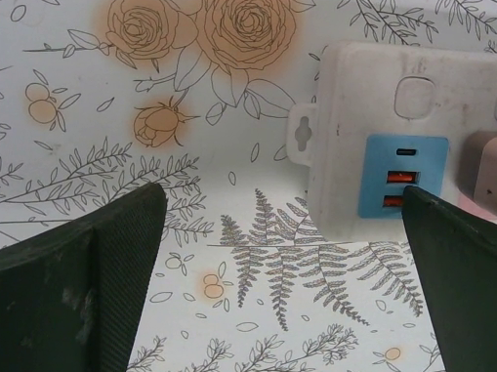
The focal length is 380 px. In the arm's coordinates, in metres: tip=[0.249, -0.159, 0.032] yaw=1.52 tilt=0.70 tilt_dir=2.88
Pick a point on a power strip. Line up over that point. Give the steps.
Power strip: pixel (378, 89)
Where the gripper would land: (272, 175)
Gap right in the picture ≈ 0.034 m
Gap up in the picture ≈ 0.041 m
Picture right, in the arm's axes = (cos(yaw), sin(yaw)) = (cos(1.52), sin(1.52)) = (0.051, 0.999)
Picture up, in the arm's axes = (-sin(yaw), cos(yaw)) = (-0.999, 0.051)
Move = gap right * picture right + gap up * picture up = 0.034 * (0.051, 0.999) + 0.041 * (-0.999, 0.051) = (-0.039, 0.036) m
New position = tip + move = (0.249, -0.159) + (-0.039, 0.036) = (0.210, -0.123) m
Distance to move = sqrt((-0.039)^2 + 0.036^2) = 0.053 m
Lined up before the move (within 0.02 m)? 0.053 >= 0.02, so no
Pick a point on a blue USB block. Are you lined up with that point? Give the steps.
Blue USB block: pixel (400, 162)
Where the gripper would land: (272, 175)
Gap right in the picture ≈ 0.045 m
Gap up in the picture ≈ 0.012 m
Picture right, in the arm's axes = (cos(yaw), sin(yaw)) = (cos(1.52), sin(1.52)) = (0.051, 0.999)
Picture up, in the arm's axes = (-sin(yaw), cos(yaw)) = (-0.999, 0.051)
Move = gap right * picture right + gap up * picture up = 0.045 * (0.051, 0.999) + 0.012 * (-0.999, 0.051) = (-0.010, 0.046) m
New position = tip + move = (0.249, -0.159) + (-0.010, 0.046) = (0.239, -0.113) m
Distance to move = sqrt((-0.010)^2 + 0.046^2) = 0.047 m
Lined up (within 0.02 m)? 0.047 >= 0.02, so no
